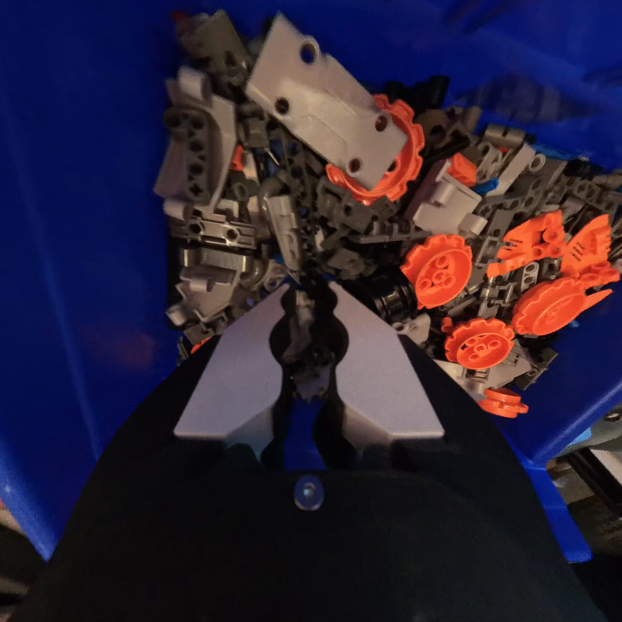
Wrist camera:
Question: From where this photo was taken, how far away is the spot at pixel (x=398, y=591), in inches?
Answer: The spot at pixel (x=398, y=591) sits about 1.5 inches away.

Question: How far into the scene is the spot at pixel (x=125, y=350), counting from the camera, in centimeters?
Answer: The depth is 11.0 centimeters.

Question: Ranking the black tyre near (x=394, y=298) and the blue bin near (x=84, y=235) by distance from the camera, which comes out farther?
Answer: the black tyre

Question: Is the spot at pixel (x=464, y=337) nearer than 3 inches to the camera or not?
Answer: no

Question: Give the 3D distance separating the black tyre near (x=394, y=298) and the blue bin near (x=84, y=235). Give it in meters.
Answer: 0.117 meters or so.

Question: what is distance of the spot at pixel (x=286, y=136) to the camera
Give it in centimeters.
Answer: Approximately 10.4 centimeters.

